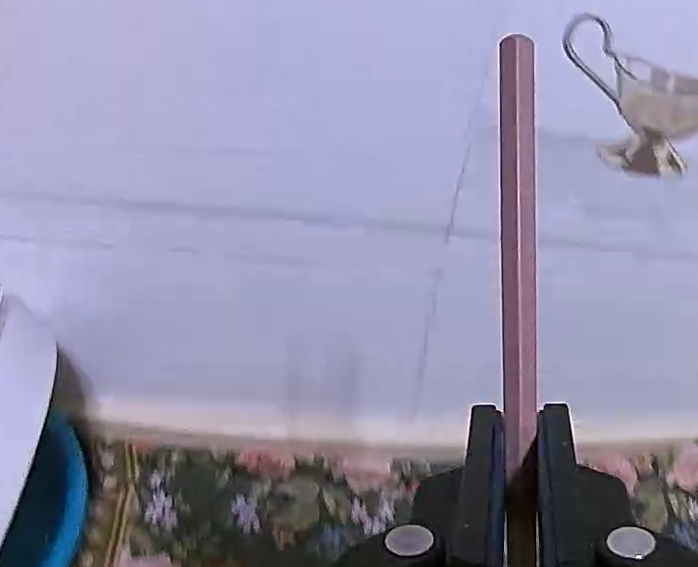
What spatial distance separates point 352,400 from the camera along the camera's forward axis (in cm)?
40.0

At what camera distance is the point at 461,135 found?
0.291 meters

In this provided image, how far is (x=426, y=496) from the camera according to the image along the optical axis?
0.315ft

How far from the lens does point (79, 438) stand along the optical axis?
0.402 m

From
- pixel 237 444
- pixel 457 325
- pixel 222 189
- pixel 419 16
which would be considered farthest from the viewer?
pixel 237 444

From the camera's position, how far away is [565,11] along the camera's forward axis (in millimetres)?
250

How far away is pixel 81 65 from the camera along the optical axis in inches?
10.65

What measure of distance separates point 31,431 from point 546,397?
328 millimetres

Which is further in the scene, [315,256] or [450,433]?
[450,433]

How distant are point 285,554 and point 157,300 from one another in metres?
0.179

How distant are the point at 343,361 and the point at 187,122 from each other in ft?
0.573

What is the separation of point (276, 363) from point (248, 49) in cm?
19.3

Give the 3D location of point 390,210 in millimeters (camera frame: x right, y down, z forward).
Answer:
(22, -38, 317)

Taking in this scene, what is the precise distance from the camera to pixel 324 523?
1.281 ft

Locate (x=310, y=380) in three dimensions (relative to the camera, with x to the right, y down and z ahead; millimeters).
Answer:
(-26, 62, 389)

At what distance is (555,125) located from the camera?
0.285 m

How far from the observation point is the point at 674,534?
0.381 meters

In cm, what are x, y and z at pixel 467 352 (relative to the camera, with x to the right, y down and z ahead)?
(7.4, 4.4, 37.5)

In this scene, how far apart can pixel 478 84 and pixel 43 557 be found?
1.156 feet

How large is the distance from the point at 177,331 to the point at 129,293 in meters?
0.038

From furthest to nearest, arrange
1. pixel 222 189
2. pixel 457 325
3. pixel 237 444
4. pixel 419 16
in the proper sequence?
1. pixel 237 444
2. pixel 457 325
3. pixel 222 189
4. pixel 419 16

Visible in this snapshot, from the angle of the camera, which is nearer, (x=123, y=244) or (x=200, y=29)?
(x=200, y=29)

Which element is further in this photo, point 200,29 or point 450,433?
point 450,433
